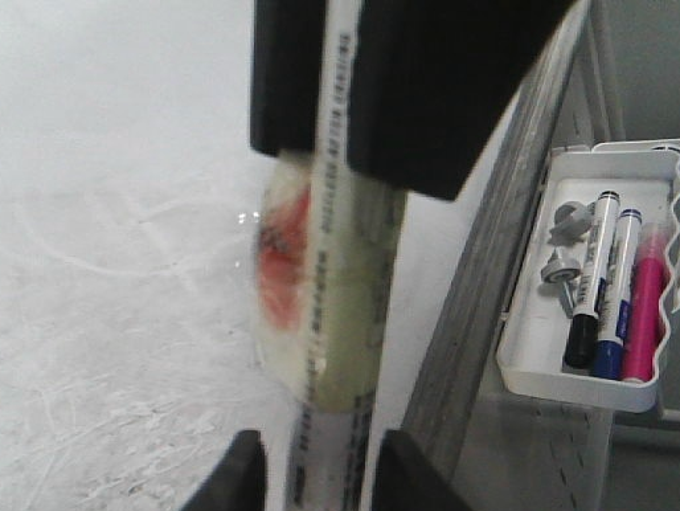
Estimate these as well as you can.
- Robot, how far forward along the gripper's axis is the marker @ (626, 241) from your fingertips in m? Just the number.
= 0.328
- Sideways distance, fingertips to the marker @ (626, 241) in m? Just the number. Use signs: + is right.
= 0.212
